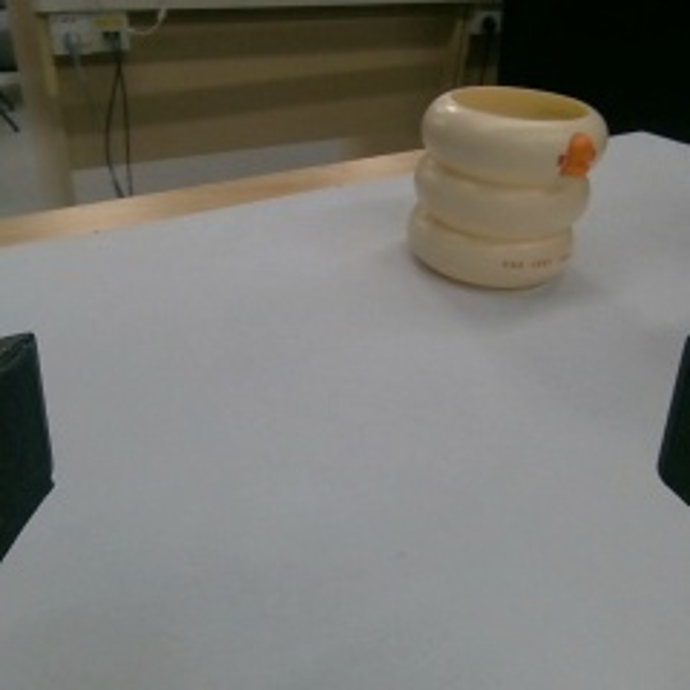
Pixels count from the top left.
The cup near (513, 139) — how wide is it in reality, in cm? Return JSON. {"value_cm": 10.0}
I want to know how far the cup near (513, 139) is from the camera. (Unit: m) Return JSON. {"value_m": 0.326}
